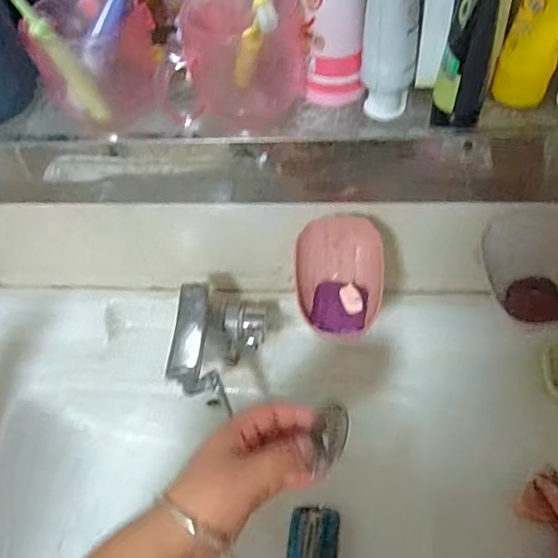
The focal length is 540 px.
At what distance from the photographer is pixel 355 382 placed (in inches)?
27.11

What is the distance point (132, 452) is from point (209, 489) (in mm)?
418

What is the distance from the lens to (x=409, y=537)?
61.1cm

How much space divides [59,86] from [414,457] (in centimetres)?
53.9

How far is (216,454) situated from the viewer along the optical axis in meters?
0.364

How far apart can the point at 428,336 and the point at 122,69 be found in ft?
1.512

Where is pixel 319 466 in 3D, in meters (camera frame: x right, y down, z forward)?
(0.030, 0.139, 0.399)

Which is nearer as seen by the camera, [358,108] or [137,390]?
[358,108]

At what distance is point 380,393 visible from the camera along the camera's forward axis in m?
0.677

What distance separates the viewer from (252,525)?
670 mm

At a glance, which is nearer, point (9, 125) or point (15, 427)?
point (9, 125)

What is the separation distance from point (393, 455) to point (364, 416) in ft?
0.191

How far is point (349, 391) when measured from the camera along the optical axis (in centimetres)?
68.8

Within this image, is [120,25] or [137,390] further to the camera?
[137,390]

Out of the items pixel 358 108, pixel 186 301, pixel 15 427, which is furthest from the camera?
pixel 15 427

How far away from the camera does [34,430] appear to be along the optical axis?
2.208ft

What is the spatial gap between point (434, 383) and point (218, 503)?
1.256 feet

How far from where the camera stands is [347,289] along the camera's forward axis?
1.762ft

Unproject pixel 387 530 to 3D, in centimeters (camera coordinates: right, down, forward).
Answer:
(12.5, 29.1, 62.5)

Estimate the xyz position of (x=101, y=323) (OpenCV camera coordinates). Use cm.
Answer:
(-23.5, 5.9, 71.5)

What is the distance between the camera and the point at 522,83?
372mm

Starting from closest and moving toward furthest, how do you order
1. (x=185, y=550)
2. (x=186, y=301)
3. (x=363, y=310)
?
(x=185, y=550) < (x=363, y=310) < (x=186, y=301)

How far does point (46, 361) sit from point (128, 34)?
1.527 feet
